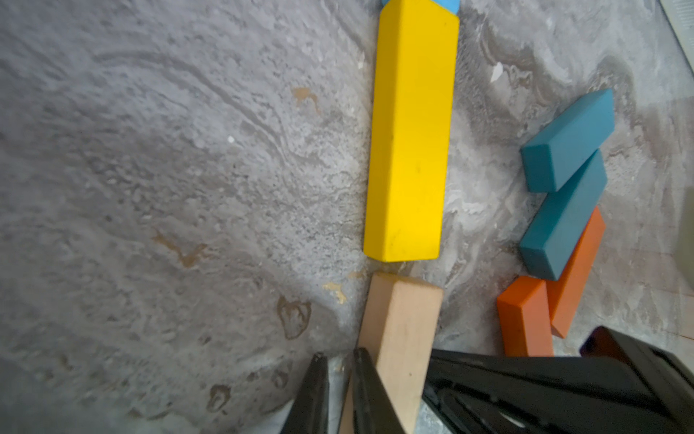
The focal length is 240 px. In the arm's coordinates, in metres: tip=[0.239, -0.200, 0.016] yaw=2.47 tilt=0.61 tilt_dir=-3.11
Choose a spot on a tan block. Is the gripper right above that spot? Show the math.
Tan block: at (397, 330)
Spot straight below the gripper: (336, 354)
Error right in the image ≈ 0.016 m
Error up in the image ≈ 0.013 m
Image right, in the arm's axes = (cos(yaw), sin(yaw)) = (cos(2.47), sin(2.47)) = (-0.783, 0.622)
Image up, in the arm's axes = (-sin(yaw), cos(yaw)) = (-0.622, -0.783)
Move = error right × image right + error up × image up = 0.016 × (-0.783, 0.622) + 0.013 × (-0.622, -0.783) = (-0.021, 0.000) m
Target = tip + move = (0.239, -0.200) + (-0.021, 0.000) = (0.218, -0.200) m
Length of the move = √((-0.021)² + 0.000²) = 0.021 m
Lined up (within 0.02 m)? 0.021 ≥ 0.02, so no
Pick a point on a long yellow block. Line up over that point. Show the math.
Long yellow block: at (409, 131)
Spot straight below the gripper: (336, 354)
Error right in the image ≈ 0.021 m
Error up in the image ≈ 0.081 m
Image right, in the arm's axes = (cos(yaw), sin(yaw)) = (cos(2.47), sin(2.47)) = (-0.783, 0.622)
Image up, in the arm's axes = (-sin(yaw), cos(yaw)) = (-0.622, -0.783)
Move = error right × image right + error up × image up = 0.021 × (-0.783, 0.622) + 0.081 × (-0.622, -0.783) = (-0.067, -0.050) m
Target = tip + move = (0.239, -0.200) + (-0.067, -0.050) = (0.172, -0.250) m
Length of the move = √((-0.067)² + (-0.050)²) = 0.084 m
Lined up before moving (within 0.02 m)? 0.084 ≥ 0.02, so no
